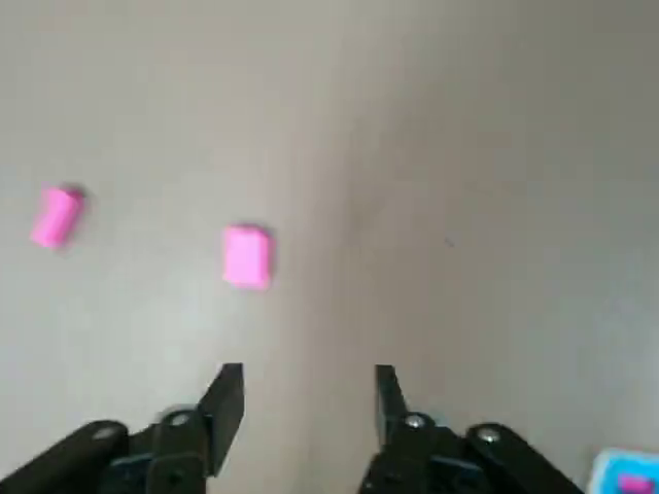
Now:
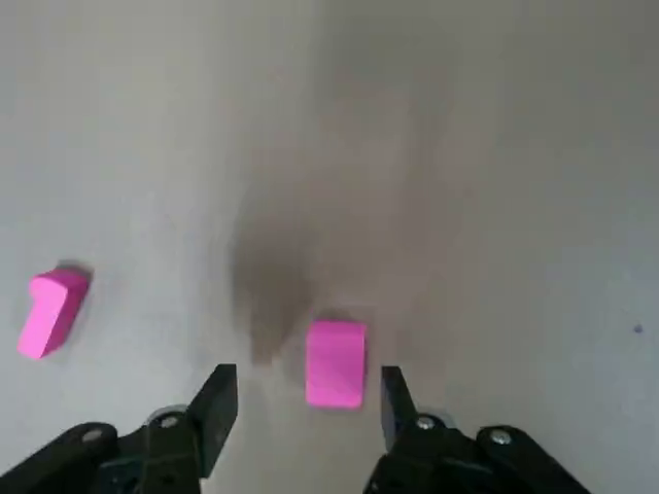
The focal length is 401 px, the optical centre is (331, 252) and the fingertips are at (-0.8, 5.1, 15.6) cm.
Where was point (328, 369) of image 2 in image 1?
[242, 261]
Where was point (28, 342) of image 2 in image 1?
[39, 234]
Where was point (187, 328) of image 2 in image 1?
[154, 235]
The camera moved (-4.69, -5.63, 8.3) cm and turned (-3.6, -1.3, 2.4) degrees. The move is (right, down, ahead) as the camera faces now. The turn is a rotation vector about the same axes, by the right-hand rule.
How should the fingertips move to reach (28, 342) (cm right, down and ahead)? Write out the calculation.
Same point in image 1: (39, 234)
Lens distortion: small
With the camera's turn undone = (39, 234) rotated by (3.6, 1.3, -2.4) degrees = (51, 221)
Shift in y = 221 − 342 = -121 px
Pixels from centre = 221 − 252 = -31 px
Depth = (focal length × move down − pixels from centre × move ahead) / shift = (401 × (-5.63) − (-31) × 8.3) / (-121) = (-2257.63 − (-257.3)) / (-121) = -2000.33 / (-121) = 16.5 cm
Right of the camera = (x − centre x) × depth / focal length = (28 − 331) × 16.5 / 401 = -12.5 cm
Down from the camera = (y − centre y) × depth / focal length = (342 − 252) × 16.5 / 401 = 3.7 cm
From the fingertips = (right, down, depth) − fingertips = (-12.5, 3.7, 16.5) − (-0.8, 5.1, 15.6) = (-11.7, -1.4, 0.9) cm
If I closed now, would that point be between the fingertips? no
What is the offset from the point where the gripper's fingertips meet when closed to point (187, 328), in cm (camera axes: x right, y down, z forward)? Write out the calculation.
Same point in image 1: (154, 235)
Lens distortion: small
With the camera's turn undone = (154, 235) rotated by (3.6, 1.3, -2.4) degrees = (163, 217)
Shift in y = 217 − 328 = -111 px
Pixels from centre = 217 − 252 = -35 px
Depth = (focal length × move down − pixels from centre × move ahead) / shift = (401 × (-5.63) − (-35) × 8.3) / (-111) = (-2257.63 − (-290.5)) / (-111) = -1967.13 / (-111) = 17.7 cm
Right of the camera = (x − centre x) × depth / focal length = (187 − 331) × 17.7 / 401 = -6.4 cm
Down from the camera = (y − centre y) × depth / focal length = (328 − 252) × 17.7 / 401 = 3.4 cm
From the fingertips = (right, down, depth) − fingertips = (-6.4, 3.4, 17.7) − (-0.8, 5.1, 15.6) = (-5.6, -1.7, 2.1) cm
If I closed now, would that point be between the fingertips? no
